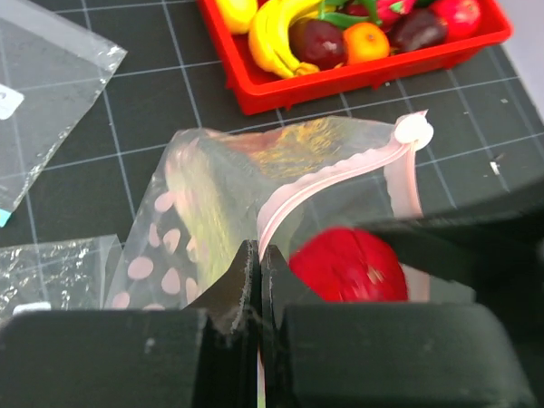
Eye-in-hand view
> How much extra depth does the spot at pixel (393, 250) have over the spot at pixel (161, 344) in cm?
16.7 cm
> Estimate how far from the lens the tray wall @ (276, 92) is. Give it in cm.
40.9 cm
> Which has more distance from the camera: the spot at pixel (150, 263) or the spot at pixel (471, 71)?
The spot at pixel (471, 71)
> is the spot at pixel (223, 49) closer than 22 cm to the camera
No
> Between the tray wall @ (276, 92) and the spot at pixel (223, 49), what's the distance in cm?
8.3 cm
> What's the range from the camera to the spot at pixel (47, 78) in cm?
42.8 cm
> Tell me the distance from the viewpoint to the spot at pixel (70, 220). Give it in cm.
38.9 cm
